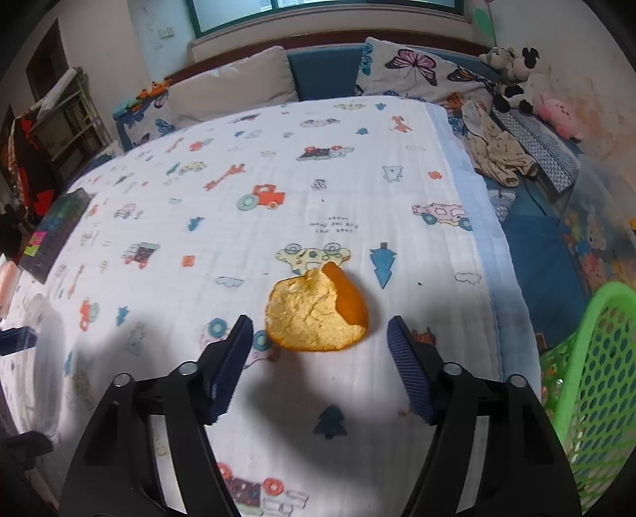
Ranking the orange peel seen at (316, 314) and pixel (312, 96) by depth, the farther comes out as pixel (312, 96).
The additional distance from the camera to pixel (485, 191), beyond pixel (428, 307), is 49 millimetres.
The camera's distance to pixel (152, 354) comes out to 131 millimetres.
Pixel (428, 307) and the orange peel seen at (316, 314) sit about 65 millimetres from each other.
